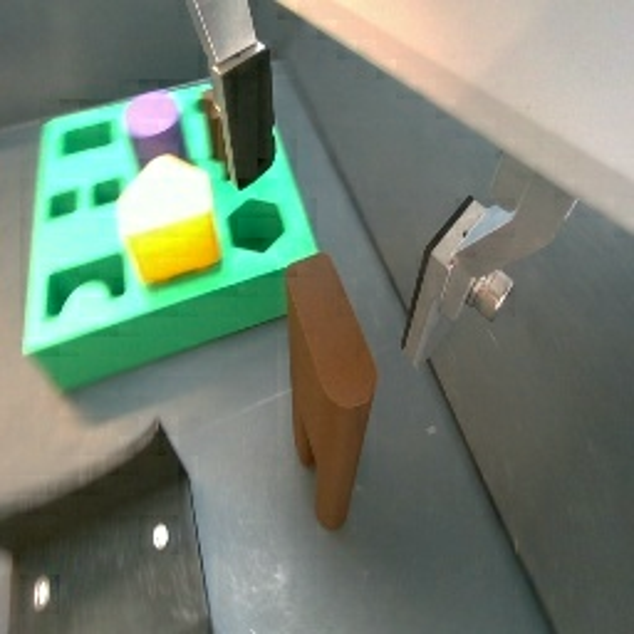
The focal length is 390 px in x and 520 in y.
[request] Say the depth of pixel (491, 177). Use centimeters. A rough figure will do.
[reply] It's about 31 cm away.
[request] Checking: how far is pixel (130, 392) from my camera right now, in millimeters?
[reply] 321 mm or so.
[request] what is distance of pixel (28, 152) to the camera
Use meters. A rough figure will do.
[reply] It's about 0.46 m away.
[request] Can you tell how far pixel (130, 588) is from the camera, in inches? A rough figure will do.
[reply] Roughly 10 in.
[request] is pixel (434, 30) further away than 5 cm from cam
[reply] yes
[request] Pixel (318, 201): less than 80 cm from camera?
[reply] yes
